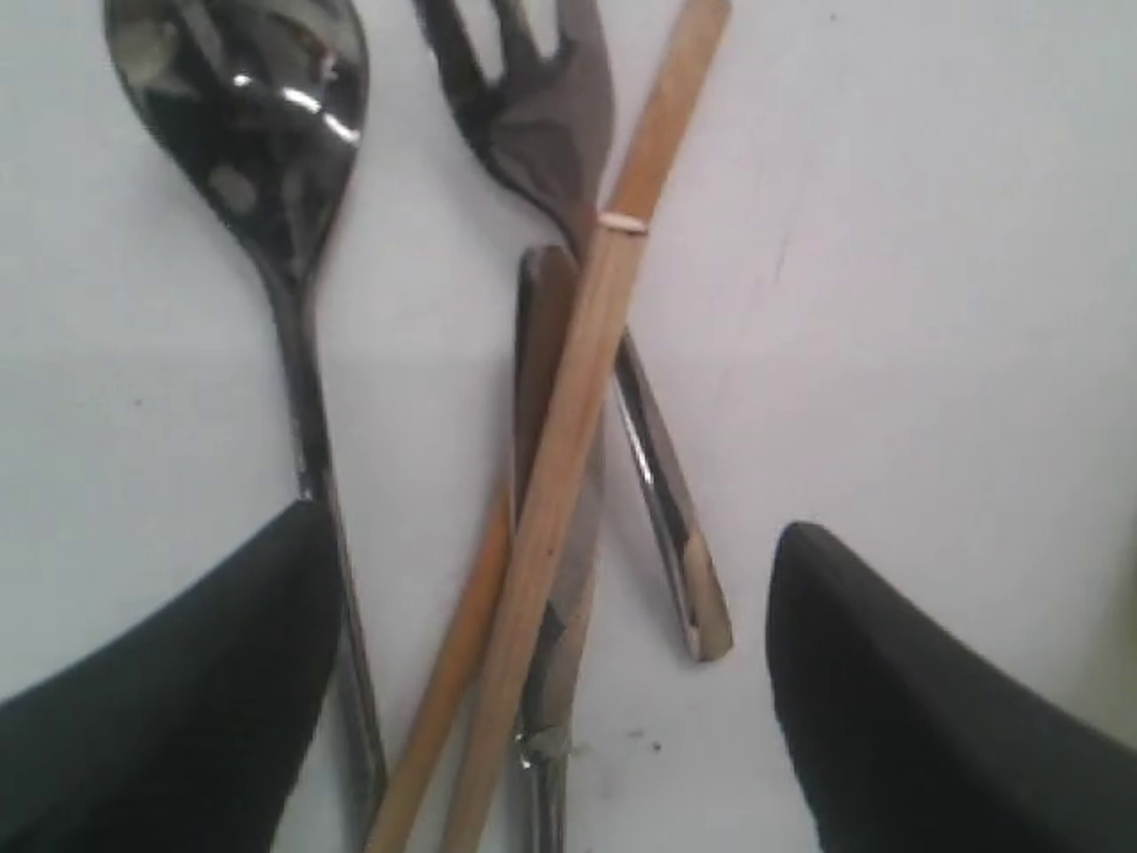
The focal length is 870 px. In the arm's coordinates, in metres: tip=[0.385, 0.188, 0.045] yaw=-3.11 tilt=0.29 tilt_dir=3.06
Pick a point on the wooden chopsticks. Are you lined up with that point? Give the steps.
Wooden chopsticks: pixel (587, 393)
Going straight down, the gripper lands at: (506, 503)
Gap right in the image ≈ 0.012 m
Gap up in the image ≈ 0.022 m
Image right, in the arm's axes = (cos(yaw), sin(yaw)) = (cos(-3.11), sin(-3.11)) = (-1.000, -0.032)
Image up, in the arm's axes = (-sin(yaw), cos(yaw)) = (0.032, -1.000)
Move = gap right · image right + gap up · image up = 0.012 · (-1.000, -0.032) + 0.022 · (0.032, -1.000) = (-0.011, -0.022) m
Goal = tip + move = (0.385, 0.188) + (-0.011, -0.022) = (0.374, 0.166) m
Length of the move = √((-0.011)² + (-0.022)²) = 0.025 m
Lined up (within 0.02 m)? 0.025 ≥ 0.02, so no
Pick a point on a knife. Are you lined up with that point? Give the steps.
Knife: pixel (546, 338)
Going straight down, the gripper lands at: (506, 503)
Gap right in the image ≈ 0.006 m
Gap up in the image ≈ 0.030 m
Image right, in the arm's axes = (cos(yaw), sin(yaw)) = (cos(-3.11), sin(-3.11)) = (-1.000, -0.032)
Image up, in the arm's axes = (-sin(yaw), cos(yaw)) = (0.032, -1.000)
Move = gap right · image right + gap up · image up = 0.006 · (-1.000, -0.032) + 0.030 · (0.032, -1.000) = (-0.005, -0.030) m
Goal = tip + move = (0.385, 0.188) + (-0.005, -0.030) = (0.380, 0.158) m
Length of the move = √((-0.005)² + (-0.030)²) = 0.030 m
Lined up (within 0.02 m)? 0.030 ≥ 0.02, so no
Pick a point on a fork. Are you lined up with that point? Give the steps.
Fork: pixel (535, 107)
Going straight down, the gripper lands at: (506, 503)
Gap right in the image ≈ 0.006 m
Gap up in the image ≈ 0.064 m
Image right, in the arm's axes = (cos(yaw), sin(yaw)) = (cos(-3.11), sin(-3.11)) = (-1.000, -0.032)
Image up, in the arm's axes = (-sin(yaw), cos(yaw)) = (0.032, -1.000)
Move = gap right · image right + gap up · image up = 0.006 · (-1.000, -0.032) + 0.064 · (0.032, -1.000) = (-0.004, -0.064) m
Goal = tip + move = (0.385, 0.188) + (-0.004, -0.064) = (0.381, 0.124) m
Length of the move = √((-0.004)² + (-0.064)²) = 0.064 m
Lined up (within 0.02 m)? 0.064 ≥ 0.02, so no
